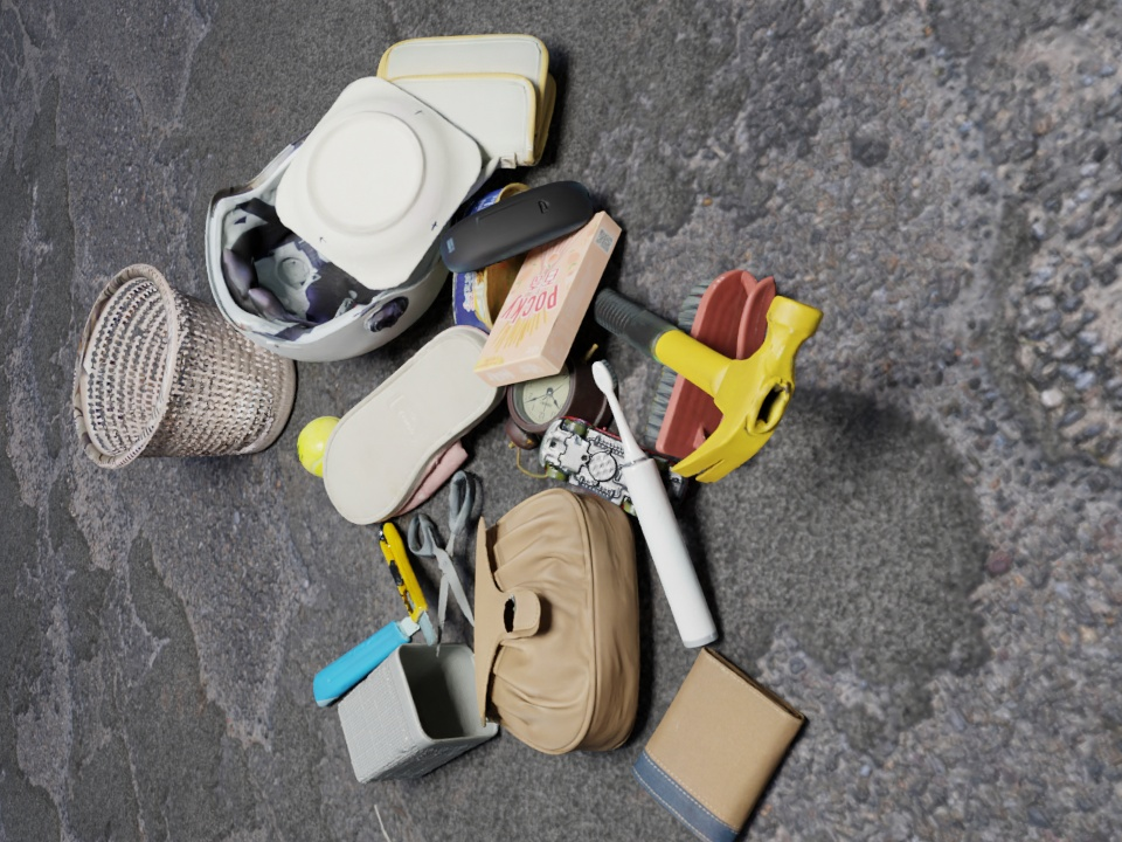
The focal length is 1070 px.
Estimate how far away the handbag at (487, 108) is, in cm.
98.0
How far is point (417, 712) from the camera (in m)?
0.92
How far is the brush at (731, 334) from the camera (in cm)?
79.1
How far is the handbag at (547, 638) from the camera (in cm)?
85.4
